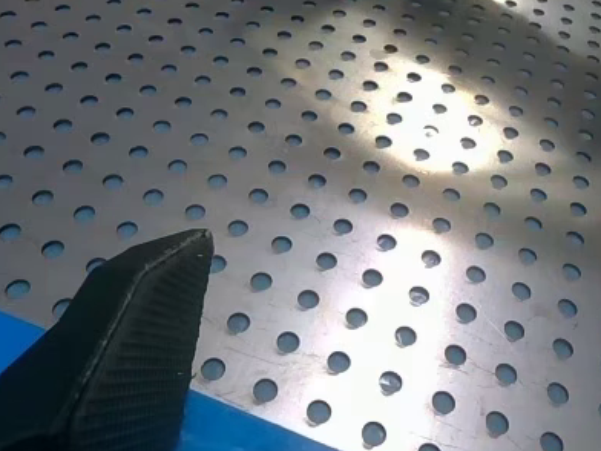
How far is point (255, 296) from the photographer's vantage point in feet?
0.608

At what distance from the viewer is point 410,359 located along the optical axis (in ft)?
0.571

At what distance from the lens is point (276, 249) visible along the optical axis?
0.645 ft

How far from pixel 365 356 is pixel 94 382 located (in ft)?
0.391

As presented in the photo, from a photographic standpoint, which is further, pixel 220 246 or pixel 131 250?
pixel 220 246

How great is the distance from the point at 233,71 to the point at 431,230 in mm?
109

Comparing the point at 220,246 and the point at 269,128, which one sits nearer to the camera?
the point at 220,246

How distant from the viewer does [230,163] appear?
0.719 ft

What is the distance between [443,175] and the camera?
22.2 centimetres

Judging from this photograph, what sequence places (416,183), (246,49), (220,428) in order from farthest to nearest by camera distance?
(246,49), (416,183), (220,428)

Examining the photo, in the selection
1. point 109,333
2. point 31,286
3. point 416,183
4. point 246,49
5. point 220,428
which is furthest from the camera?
point 246,49

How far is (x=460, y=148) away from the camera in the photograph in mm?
232

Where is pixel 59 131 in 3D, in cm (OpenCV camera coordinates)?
(-8.8, -3.5, 22.6)

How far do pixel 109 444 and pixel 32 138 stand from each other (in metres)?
0.179

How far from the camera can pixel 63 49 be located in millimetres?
254

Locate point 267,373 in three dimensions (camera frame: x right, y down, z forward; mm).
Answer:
(-9, 41, 170)

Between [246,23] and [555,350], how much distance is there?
0.191m

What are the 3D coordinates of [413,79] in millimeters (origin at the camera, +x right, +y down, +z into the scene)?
(50, -64, 261)

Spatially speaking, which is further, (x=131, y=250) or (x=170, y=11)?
(x=170, y=11)

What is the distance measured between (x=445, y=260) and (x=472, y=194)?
0.034 meters

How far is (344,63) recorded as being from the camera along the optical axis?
0.260m

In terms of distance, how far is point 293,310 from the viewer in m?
0.183
